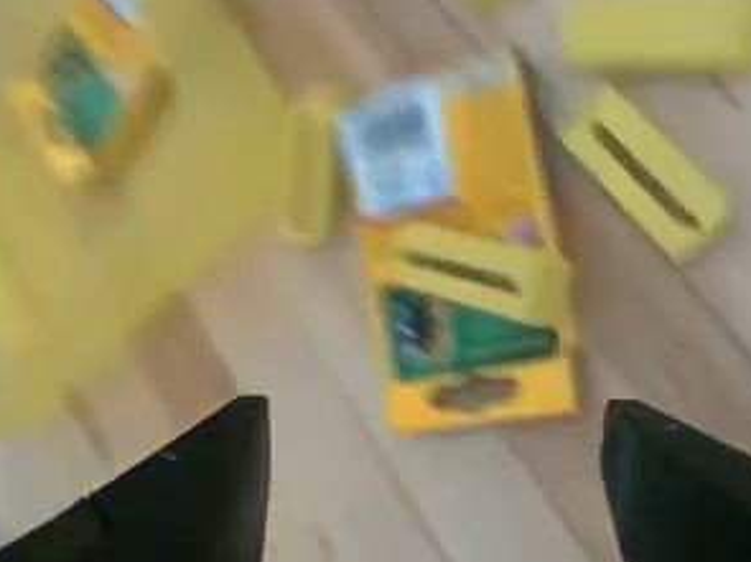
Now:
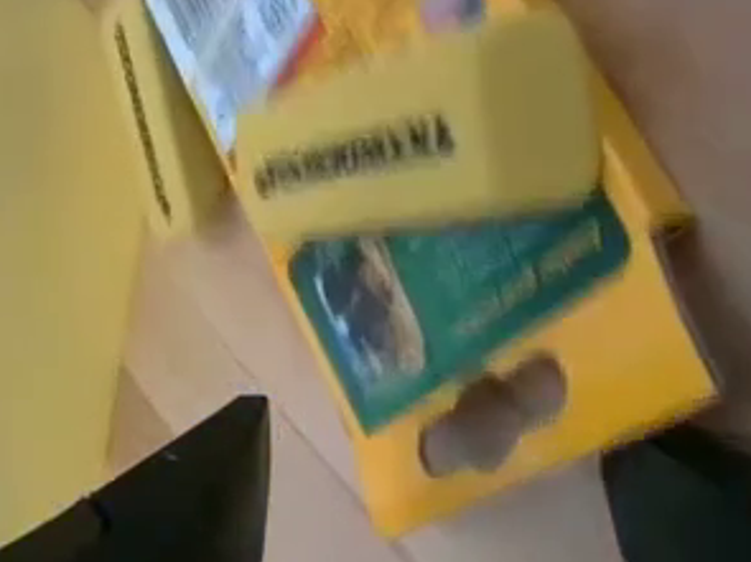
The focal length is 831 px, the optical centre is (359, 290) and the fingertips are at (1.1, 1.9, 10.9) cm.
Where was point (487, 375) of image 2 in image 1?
[481, 376]
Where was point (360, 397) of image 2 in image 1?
[402, 365]
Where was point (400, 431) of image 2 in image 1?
[423, 387]
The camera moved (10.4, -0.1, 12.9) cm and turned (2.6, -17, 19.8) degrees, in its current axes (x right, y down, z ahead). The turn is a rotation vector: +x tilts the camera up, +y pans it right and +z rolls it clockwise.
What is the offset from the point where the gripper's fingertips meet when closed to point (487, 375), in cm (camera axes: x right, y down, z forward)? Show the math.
In image 1: (481, 376)
Lens distortion: small
Corrected for the turn = (481, 376) rotated by (-2.6, 17, -19.8) degrees = (781, 327)
Parallax in x = 781 − 487 = 294 px
Pixels from centre = 781 − 359 = 422 px
Depth = (focal length × move right − pixels from centre × move ahead) / parallax = (831 × 10.4 − 422 × 12.9) / 294 = (8642.4 − 5443.8) / 294 = 3198.6 / 294 = 10.9 cm
Right of the camera = (x − centre x) × depth / focal length = (487 − 359) × 10.9 / 831 = 1.7 cm
Down from the camera = (y − centre y) × depth / focal length = (375 − 290) × 10.9 / 831 = 1.1 cm
From the fingertips = (right, down, depth) − fingertips = (1.7, 1.1, 10.9) − (1.1, 1.9, 10.9) = (0.6, -0.8, 0.0) cm
Between the fingers? yes
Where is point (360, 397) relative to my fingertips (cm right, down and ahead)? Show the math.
In image 1: (402, 365)
Lens distortion: small
Corrected for the turn = (402, 365) rotated by (-2.6, 17, -19.8) degrees = (689, 344)
Parallax in x = 689 − 360 = 329 px
Pixels from centre = 689 − 359 = 330 px
Depth = (focal length × move right − pixels from centre × move ahead) / parallax = (831 × 10.4 − 330 × 12.9) / 329 = (8642.4 − 4257) / 329 = 4385.4 / 329 = 13.3 cm
Right of the camera = (x − centre x) × depth / focal length = (360 − 359) × 13.3 / 831 = 0.0 cm
Down from the camera = (y − centre y) × depth / focal length = (397 − 290) × 13.3 / 831 = 1.7 cm
From the fingertips = (right, down, depth) − fingertips = (0.0, 1.7, 13.3) − (1.1, 1.9, 10.9) = (-1.1, -0.2, 2.4) cm
Between the fingers? no
